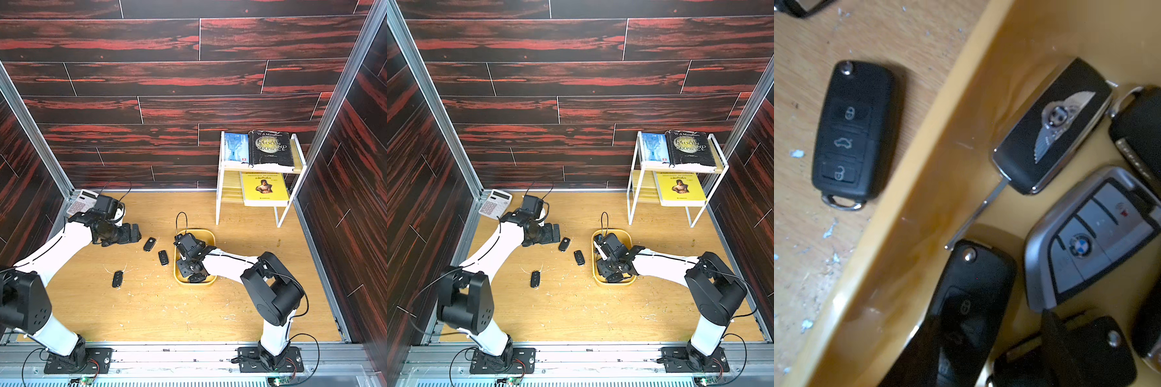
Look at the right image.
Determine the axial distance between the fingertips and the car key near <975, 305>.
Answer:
0.8 centimetres
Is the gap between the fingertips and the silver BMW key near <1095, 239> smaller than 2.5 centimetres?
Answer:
no
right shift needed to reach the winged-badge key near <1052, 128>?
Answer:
yes
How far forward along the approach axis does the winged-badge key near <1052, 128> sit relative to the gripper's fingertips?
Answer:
4.3 centimetres
